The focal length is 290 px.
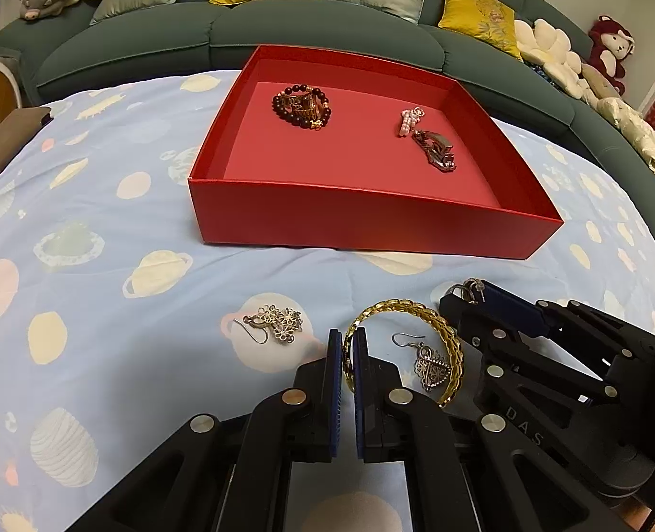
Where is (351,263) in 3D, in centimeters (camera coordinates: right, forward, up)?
(1.4, 17.3, 0.2)

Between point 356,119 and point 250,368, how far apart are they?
0.814 feet

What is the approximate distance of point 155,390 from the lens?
0.117 meters

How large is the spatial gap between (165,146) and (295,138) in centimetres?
11.4

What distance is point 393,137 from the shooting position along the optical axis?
264 mm

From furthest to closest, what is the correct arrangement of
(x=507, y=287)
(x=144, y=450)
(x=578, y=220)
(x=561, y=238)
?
(x=578, y=220), (x=561, y=238), (x=507, y=287), (x=144, y=450)

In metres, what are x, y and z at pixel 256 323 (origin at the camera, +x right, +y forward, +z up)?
(-0.036, 0.145, -0.029)

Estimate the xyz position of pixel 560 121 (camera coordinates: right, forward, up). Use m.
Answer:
(0.934, 0.821, 0.600)

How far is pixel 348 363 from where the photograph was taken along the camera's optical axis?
123mm

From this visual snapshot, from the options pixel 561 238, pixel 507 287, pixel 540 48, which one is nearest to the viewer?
pixel 507 287

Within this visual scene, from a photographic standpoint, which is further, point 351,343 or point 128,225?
point 128,225

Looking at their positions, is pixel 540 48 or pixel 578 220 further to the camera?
pixel 540 48

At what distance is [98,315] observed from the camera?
130 mm

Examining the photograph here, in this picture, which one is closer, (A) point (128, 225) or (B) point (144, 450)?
(B) point (144, 450)

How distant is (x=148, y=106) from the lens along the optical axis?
9.44 inches

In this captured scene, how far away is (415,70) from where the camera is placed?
284 mm

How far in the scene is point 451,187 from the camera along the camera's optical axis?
23.6 cm

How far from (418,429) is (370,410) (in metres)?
0.017

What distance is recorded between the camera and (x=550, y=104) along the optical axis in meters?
0.787

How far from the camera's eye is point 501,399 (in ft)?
0.279

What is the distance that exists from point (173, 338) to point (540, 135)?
53.56 inches

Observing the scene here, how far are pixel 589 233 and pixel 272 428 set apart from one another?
39.4 centimetres

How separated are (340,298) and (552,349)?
0.526 feet
